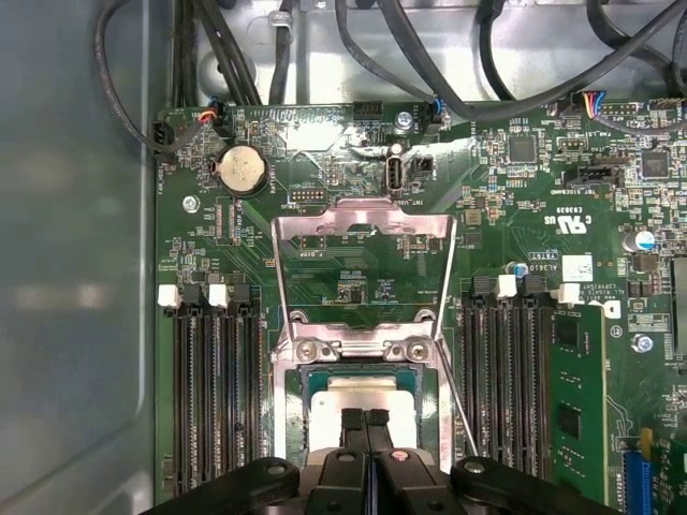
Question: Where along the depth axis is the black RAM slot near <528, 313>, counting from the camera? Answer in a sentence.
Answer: The black RAM slot near <528, 313> sits 17.8 centimeters from the camera.

